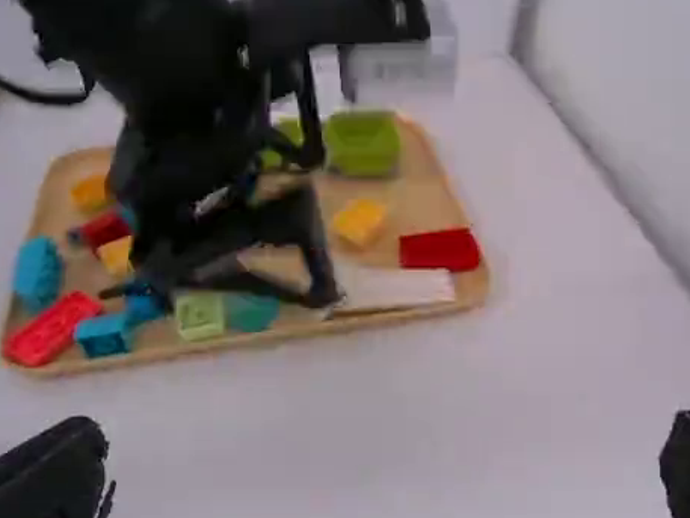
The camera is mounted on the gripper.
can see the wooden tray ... Yes.
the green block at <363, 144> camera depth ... 59.9 centimetres.
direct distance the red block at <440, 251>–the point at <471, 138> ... 20.7 centimetres.
